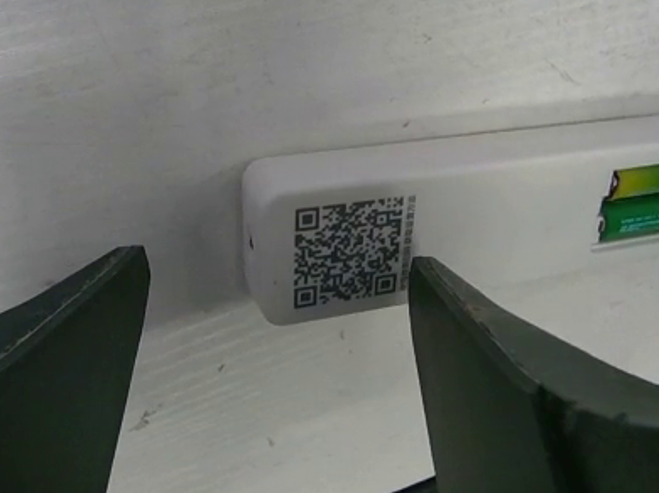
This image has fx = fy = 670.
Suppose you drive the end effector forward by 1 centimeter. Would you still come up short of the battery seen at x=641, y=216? yes
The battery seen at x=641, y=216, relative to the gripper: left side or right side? Relative to the end effector, the battery seen at x=641, y=216 falls on the right.
